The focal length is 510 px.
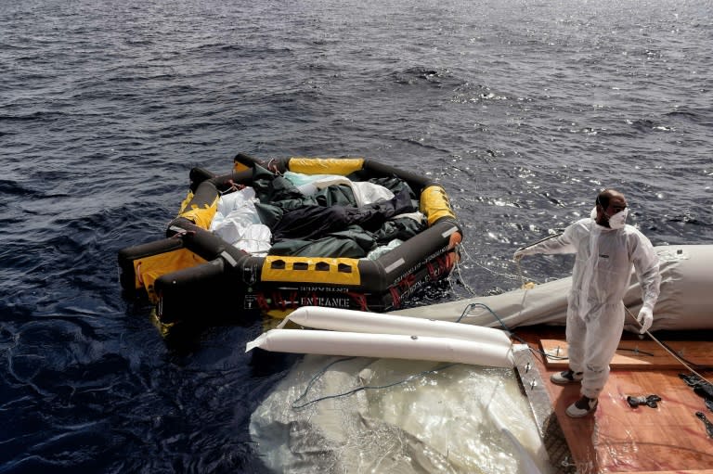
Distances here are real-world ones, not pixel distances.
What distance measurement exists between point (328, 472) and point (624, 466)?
8.42 ft

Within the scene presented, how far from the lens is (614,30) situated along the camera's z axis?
3117cm

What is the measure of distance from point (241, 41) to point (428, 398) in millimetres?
24881

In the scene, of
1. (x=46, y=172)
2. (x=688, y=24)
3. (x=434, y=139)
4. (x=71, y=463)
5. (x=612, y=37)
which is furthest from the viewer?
(x=688, y=24)

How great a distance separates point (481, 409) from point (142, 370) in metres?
4.02

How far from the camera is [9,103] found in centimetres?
1572

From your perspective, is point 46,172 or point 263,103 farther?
point 263,103

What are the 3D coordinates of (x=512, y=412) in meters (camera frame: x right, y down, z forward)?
(1.52, 1.71, 4.94)

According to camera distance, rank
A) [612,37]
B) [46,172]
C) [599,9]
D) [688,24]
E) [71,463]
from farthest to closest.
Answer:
[599,9], [688,24], [612,37], [46,172], [71,463]

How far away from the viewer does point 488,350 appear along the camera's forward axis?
539 centimetres

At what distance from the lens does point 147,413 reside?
18.4ft

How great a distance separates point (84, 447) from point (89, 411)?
20.3 inches

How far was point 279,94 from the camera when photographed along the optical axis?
17891mm

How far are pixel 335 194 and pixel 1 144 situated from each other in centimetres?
985

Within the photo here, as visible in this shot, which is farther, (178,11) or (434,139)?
(178,11)

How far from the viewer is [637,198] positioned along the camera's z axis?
10711mm

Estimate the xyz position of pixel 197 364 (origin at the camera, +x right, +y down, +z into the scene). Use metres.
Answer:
(-1.97, 1.57, 6.29)

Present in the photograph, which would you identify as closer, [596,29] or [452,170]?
[452,170]

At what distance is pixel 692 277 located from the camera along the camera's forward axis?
564cm

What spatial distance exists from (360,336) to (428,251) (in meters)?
2.21

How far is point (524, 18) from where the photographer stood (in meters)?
35.2

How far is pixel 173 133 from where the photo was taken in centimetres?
1431

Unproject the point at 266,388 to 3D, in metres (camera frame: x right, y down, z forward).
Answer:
(-1.03, 1.74, 5.85)
